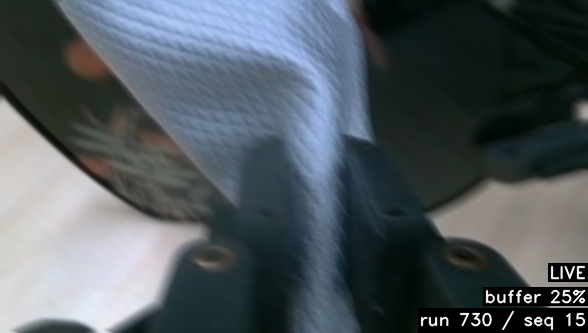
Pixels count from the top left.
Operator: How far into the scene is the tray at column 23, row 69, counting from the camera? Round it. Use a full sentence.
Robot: The estimated depth of the tray at column 23, row 69 from the camera is 16 cm.
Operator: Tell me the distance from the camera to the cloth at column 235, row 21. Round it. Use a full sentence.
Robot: The camera is separated from the cloth at column 235, row 21 by 9 cm.
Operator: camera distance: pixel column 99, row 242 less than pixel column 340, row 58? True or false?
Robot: false
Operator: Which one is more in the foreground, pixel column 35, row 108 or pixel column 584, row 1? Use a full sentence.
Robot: Checking pixel column 35, row 108 against pixel column 584, row 1, the one with less depth is pixel column 584, row 1.
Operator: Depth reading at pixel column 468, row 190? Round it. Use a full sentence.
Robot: From where the picture was taken, pixel column 468, row 190 is about 22 cm away.
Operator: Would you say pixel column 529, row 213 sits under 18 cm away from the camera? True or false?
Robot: false
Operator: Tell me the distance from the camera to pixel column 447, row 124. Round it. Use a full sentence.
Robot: Relative to the camera, pixel column 447, row 124 sits at a depth of 18 cm.
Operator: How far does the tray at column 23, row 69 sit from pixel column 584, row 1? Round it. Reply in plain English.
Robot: Straight-line distance, pixel column 584, row 1 to the tray at column 23, row 69: 17 cm.
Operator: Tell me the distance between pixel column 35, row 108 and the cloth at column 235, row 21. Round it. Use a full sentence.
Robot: Pixel column 35, row 108 and the cloth at column 235, row 21 sit about 12 cm from each other.
